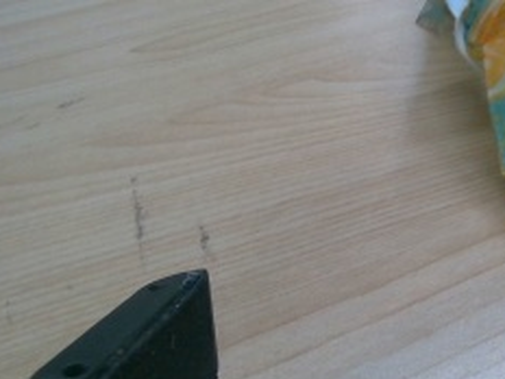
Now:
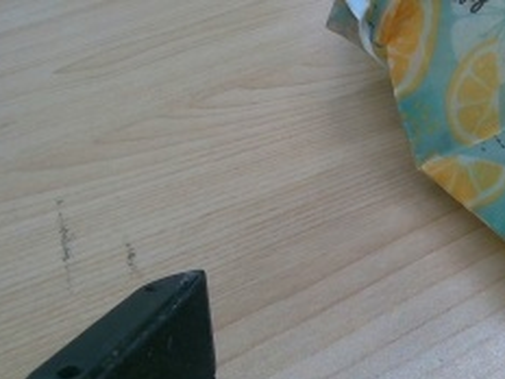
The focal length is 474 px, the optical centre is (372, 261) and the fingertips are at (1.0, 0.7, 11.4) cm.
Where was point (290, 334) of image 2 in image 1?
[367, 330]
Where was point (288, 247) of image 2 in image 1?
[364, 242]
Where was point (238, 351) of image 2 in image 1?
[312, 344]
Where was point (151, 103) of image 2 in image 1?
[225, 88]
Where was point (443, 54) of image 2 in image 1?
out of view
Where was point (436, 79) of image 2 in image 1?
out of view
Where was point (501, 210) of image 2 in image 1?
out of view
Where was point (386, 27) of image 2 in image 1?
[485, 27]
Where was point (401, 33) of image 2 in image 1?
[501, 34]
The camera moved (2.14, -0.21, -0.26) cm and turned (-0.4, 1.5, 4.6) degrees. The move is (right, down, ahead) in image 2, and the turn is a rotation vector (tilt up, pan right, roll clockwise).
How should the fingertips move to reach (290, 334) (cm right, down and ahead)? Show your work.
In image 1: (367, 330)
Lens distortion: small
With the camera's turn undone = (367, 330) rotated by (0.4, -1.5, -4.6) degrees = (360, 327)
Parallax in x = 360 - 290 = 70 px
Pixels from centre = 360 - 372 = -12 px
Depth = (focal length × move right - pixels from centre × move ahead) / parallax = (474 × 2.14 - (-12) × (-0.26)) / 70 = (1014.36 - 3.12) / 70 = 1011.24 / 70 = 14.4 cm
Right of the camera = (x - centre x) × depth / focal length = (290 - 372) × 14.4 / 474 = -2.5 cm
Down from the camera = (y - centre y) × depth / focal length = (334 - 261) × 14.4 / 474 = 2.2 cm
From the fingertips = (right, down, depth) - fingertips = (-2.5, 2.2, 14.4) - (1.0, 0.7, 11.4) = (-3.5, 1.5, 3.0) cm
Would the fingertips close on that exact spot? no
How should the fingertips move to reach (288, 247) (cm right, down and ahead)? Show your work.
In image 1: (364, 242)
Lens distortion: small
With the camera's turn undone = (364, 242) rotated by (0.4, -1.5, -4.6) degrees = (350, 240)
Parallax in x = 350 - 288 = 62 px
Pixels from centre = 350 - 372 = -22 px
Depth = (focal length × move right - pixels from centre × move ahead) / parallax = (474 × 2.14 - (-22) × (-0.26)) / 62 = (1014.36 - 5.72) / 62 = 1008.64 / 62 = 16.3 cm
Right of the camera = (x - centre x) × depth / focal length = (288 - 372) × 16.3 / 474 = -2.9 cm
Down from the camera = (y - centre y) × depth / focal length = (247 - 261) × 16.3 / 474 = -0.5 cm
From the fingertips = (right, down, depth) - fingertips = (-2.9, -0.5, 16.3) - (1.0, 0.7, 11.4) = (-3.9, -1.2, 4.9) cm
Would the fingertips close on that exact spot? no
